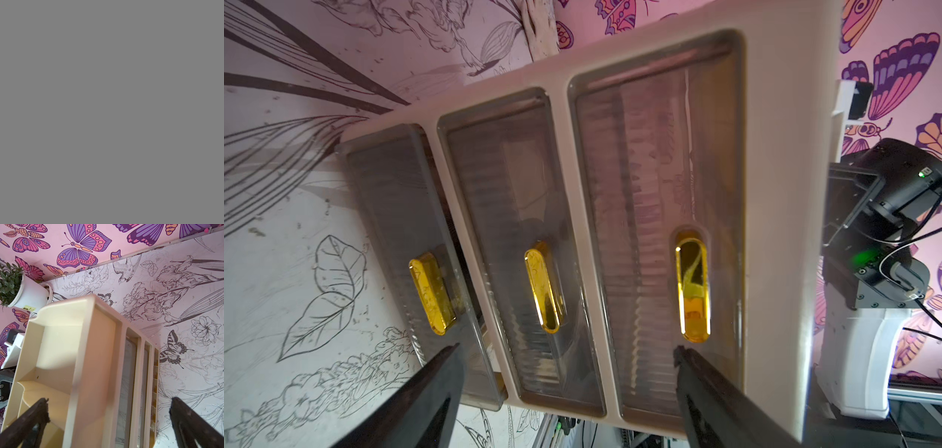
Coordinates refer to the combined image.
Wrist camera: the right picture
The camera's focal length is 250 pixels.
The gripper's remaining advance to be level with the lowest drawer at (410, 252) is 7.5cm.
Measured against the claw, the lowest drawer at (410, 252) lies left.
